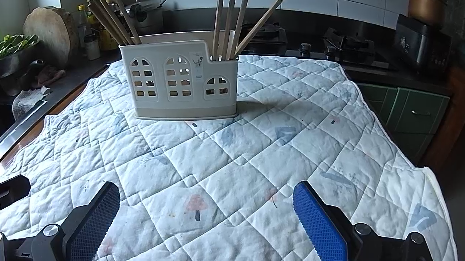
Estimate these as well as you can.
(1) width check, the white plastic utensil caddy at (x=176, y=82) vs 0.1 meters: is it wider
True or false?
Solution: True
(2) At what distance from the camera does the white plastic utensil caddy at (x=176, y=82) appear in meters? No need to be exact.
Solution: 0.36 meters
